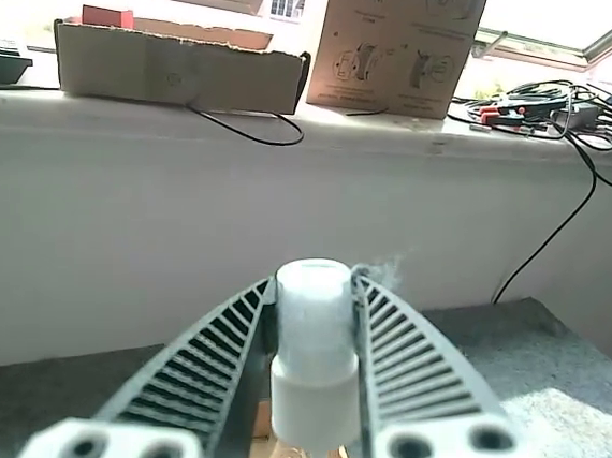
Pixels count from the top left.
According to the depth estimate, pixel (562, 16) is 110.2 centimeters from the camera.
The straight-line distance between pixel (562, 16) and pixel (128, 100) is 109.4 centimeters.
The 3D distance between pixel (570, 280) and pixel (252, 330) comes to 83.1 centimeters.
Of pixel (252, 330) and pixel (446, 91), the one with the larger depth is pixel (446, 91).
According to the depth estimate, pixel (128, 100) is 37.4 centimeters from the camera.
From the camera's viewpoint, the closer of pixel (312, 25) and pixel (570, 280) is pixel (312, 25).
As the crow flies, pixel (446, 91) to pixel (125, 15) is 35.5 centimeters.
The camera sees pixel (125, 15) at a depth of 37.3 centimeters.
